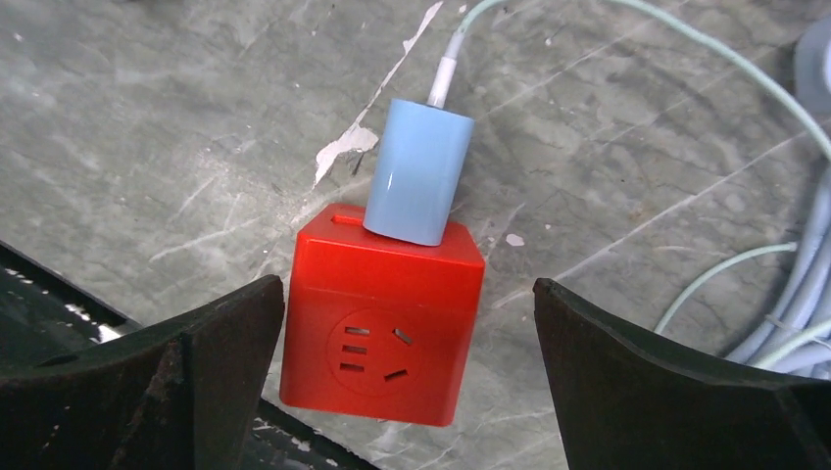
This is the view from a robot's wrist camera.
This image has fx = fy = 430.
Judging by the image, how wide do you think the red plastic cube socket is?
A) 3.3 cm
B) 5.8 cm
B) 5.8 cm
